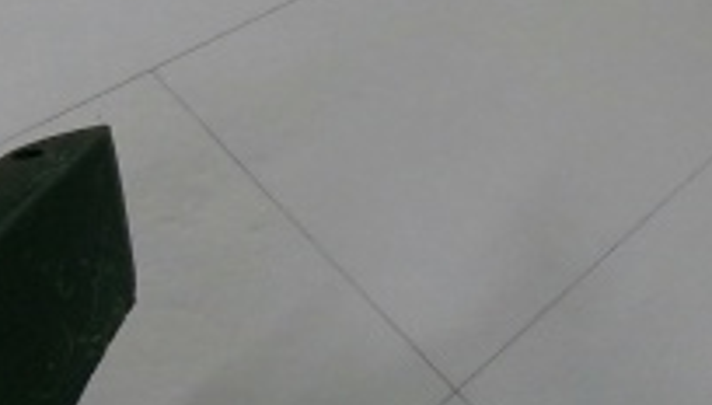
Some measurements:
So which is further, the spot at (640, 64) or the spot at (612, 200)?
spot at (640, 64)
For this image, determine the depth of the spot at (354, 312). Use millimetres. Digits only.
134
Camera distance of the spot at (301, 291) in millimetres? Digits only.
135
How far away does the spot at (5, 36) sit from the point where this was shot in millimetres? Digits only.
161
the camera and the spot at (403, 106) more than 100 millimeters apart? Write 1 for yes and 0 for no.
1
